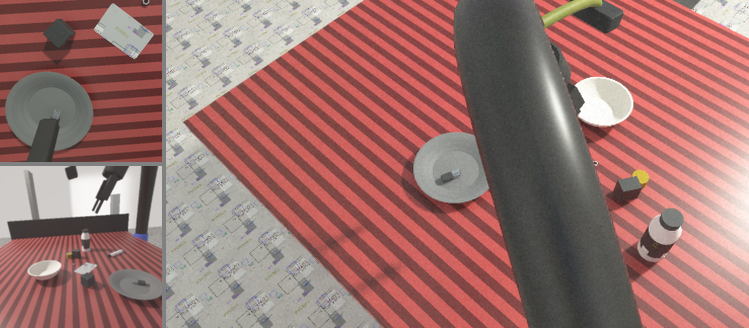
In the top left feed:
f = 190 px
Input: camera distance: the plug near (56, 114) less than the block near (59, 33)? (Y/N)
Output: N
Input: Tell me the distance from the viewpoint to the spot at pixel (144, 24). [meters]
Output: around 0.280 meters
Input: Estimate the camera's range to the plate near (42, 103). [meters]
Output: around 0.352 meters
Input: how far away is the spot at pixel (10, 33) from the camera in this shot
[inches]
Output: around 12.7 inches
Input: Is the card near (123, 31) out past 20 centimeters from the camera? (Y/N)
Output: Y
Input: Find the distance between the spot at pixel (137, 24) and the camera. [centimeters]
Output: around 28.2 centimeters
